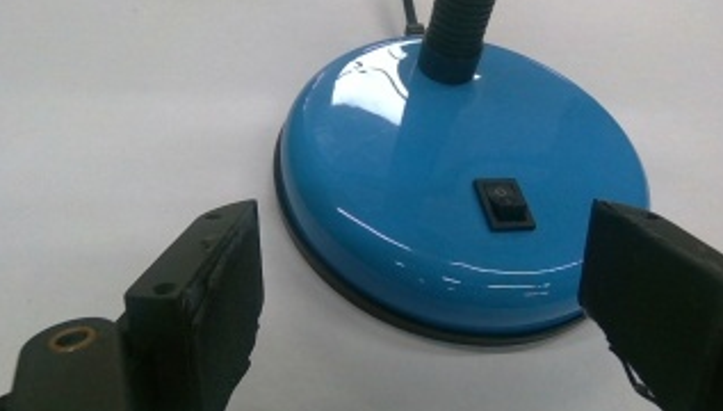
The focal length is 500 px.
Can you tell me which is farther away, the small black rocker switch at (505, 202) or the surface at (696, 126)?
surface at (696, 126)
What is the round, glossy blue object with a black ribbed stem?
A lamp base, by the look of it
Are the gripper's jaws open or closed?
Open
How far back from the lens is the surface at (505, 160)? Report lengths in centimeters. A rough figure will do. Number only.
17
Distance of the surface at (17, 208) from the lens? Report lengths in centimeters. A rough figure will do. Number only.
17
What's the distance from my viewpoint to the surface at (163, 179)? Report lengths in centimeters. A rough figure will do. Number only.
19
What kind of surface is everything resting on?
It is a plain, whitish, smooth-looking surface.
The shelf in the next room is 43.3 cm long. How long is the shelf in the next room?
43.3 cm
